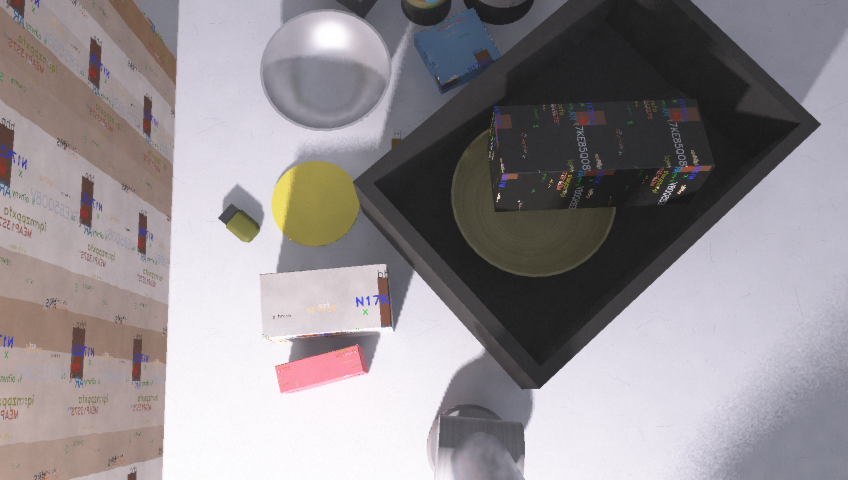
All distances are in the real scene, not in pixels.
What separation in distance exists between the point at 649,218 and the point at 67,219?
2.604 ft

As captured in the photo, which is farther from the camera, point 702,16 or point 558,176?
point 702,16

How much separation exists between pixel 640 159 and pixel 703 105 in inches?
7.66

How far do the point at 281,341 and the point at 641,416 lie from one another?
388 millimetres

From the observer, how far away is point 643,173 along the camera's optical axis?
2.255 feet

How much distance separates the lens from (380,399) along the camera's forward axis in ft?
2.537

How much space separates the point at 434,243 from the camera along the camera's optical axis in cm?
80.5

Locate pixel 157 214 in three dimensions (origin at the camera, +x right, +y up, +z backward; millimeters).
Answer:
(-514, 49, -1407)

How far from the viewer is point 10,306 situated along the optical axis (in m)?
0.887

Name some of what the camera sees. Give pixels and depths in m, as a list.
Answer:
- plug (240,223): 0.796 m
- box (321,369): 0.712 m

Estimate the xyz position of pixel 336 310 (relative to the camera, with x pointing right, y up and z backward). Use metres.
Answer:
(-0.086, -0.069, -0.718)

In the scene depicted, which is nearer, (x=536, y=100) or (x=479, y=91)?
(x=479, y=91)

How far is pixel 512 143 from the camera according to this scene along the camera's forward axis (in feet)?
2.261

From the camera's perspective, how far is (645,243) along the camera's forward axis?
806 mm

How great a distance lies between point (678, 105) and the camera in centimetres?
71.2

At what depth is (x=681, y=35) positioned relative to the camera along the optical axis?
76.6 centimetres

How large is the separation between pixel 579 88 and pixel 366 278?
34.1cm

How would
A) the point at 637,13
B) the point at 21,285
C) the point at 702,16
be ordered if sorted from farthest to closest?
the point at 21,285
the point at 637,13
the point at 702,16
